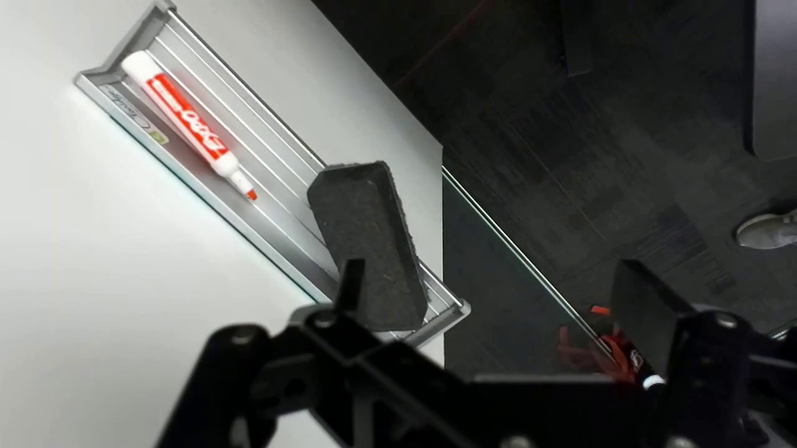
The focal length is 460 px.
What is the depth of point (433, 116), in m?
1.379
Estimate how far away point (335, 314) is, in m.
0.118
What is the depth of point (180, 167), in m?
0.300
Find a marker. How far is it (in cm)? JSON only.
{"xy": [187, 122], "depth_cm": 30.5}
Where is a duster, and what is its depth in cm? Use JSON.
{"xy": [367, 243], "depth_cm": 30.6}
